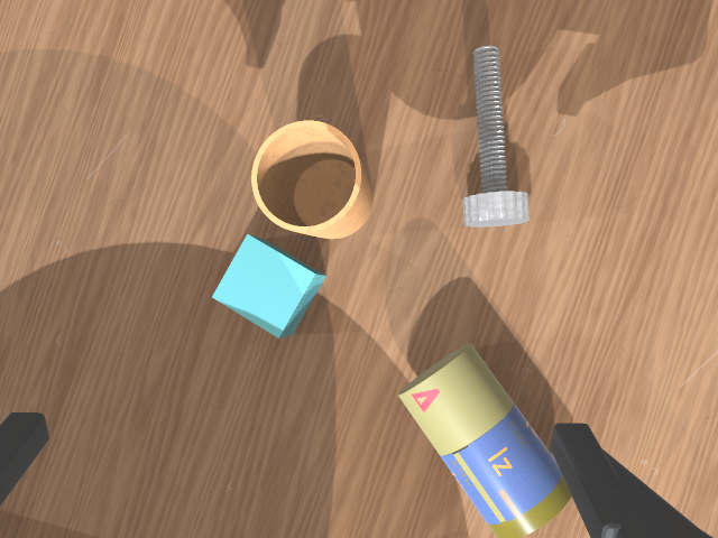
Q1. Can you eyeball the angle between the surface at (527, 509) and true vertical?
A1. 90°

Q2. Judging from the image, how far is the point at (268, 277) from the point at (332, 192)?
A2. 4.3 centimeters

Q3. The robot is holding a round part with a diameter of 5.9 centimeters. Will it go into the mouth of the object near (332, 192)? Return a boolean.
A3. false

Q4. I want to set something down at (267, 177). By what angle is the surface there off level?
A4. 88°

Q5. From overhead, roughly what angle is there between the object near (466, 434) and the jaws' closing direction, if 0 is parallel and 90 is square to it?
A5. 53°

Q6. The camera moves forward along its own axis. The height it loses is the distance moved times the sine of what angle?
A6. 80°

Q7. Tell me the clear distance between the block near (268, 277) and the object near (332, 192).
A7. 1.1 centimeters

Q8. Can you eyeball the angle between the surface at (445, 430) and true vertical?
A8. 61°

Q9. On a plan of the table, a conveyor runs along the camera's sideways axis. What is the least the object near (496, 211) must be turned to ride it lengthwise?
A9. 87°

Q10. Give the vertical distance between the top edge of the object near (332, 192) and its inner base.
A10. 4.0 centimeters

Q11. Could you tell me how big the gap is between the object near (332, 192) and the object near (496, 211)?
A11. 3.5 centimeters

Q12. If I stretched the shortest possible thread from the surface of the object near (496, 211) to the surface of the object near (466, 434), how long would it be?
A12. 4.4 centimeters

